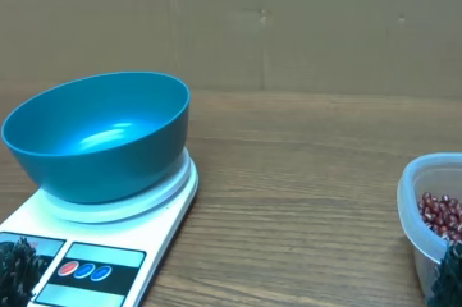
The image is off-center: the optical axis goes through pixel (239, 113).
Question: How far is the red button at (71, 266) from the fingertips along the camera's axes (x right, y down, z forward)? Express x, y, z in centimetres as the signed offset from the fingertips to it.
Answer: [-13.0, 8.4, 22.3]

